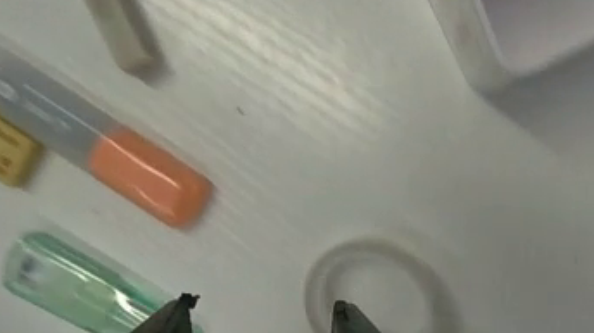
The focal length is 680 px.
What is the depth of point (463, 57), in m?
0.241
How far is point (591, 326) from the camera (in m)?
0.253
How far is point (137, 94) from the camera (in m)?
0.272
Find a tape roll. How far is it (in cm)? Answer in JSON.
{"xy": [384, 297], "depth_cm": 26.4}
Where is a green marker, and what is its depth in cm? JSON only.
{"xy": [90, 289], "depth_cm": 27.1}
